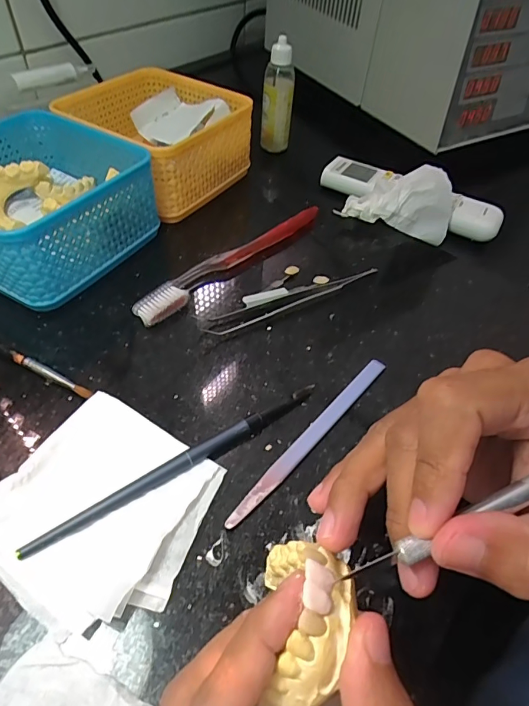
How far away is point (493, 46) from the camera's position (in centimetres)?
42.5

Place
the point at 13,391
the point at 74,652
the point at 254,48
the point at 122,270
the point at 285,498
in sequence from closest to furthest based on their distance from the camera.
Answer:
1. the point at 74,652
2. the point at 285,498
3. the point at 13,391
4. the point at 122,270
5. the point at 254,48

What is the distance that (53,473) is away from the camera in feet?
0.694

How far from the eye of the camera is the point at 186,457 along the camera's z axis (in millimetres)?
222

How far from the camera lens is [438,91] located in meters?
0.457

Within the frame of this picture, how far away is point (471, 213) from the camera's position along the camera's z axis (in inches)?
16.15

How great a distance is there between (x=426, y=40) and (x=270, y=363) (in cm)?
28.3

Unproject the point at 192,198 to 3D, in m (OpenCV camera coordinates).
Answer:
(-0.061, -0.130, 0.366)

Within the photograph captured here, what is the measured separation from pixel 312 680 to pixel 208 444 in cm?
12.1

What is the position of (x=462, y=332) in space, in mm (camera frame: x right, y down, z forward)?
(138, -15, 302)

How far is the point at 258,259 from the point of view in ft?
1.120

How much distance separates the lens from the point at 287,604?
13.1 centimetres

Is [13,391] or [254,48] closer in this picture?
[13,391]

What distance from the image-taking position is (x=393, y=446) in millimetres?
154

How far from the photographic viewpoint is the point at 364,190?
43.0 centimetres

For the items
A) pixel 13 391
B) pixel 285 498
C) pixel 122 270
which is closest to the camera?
pixel 285 498

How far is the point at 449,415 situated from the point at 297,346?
0.526 feet

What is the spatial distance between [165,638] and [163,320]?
7.16 inches

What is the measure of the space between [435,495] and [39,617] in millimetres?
167

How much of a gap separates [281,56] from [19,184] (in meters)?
0.278

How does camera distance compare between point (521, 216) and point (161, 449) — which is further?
point (521, 216)

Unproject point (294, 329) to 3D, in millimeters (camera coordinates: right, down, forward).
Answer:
(21, -16, 295)

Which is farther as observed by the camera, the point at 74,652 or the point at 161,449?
the point at 161,449
